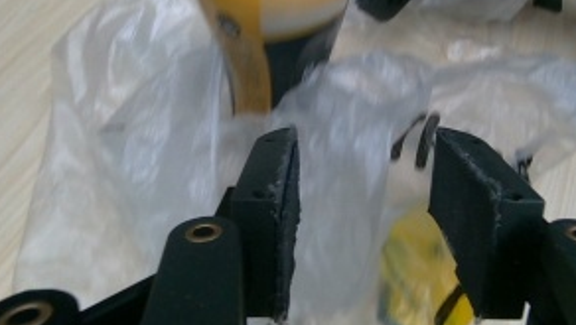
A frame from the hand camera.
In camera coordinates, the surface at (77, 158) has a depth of 260 mm.
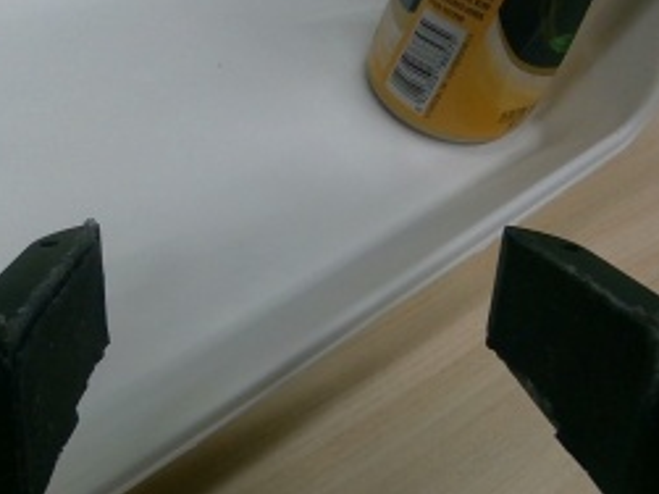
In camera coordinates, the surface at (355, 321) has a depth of 146 mm.
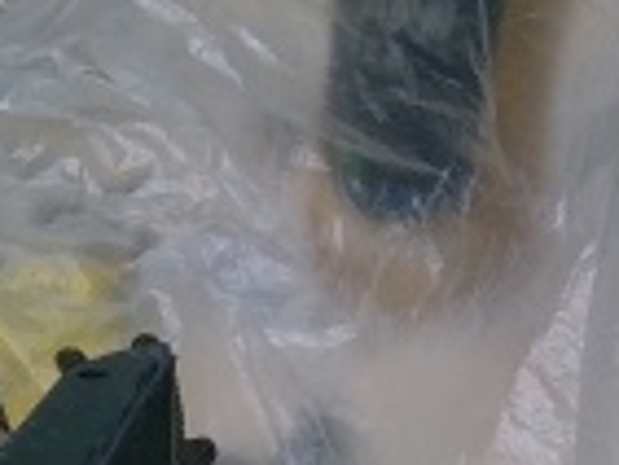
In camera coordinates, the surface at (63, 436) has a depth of 80 mm.
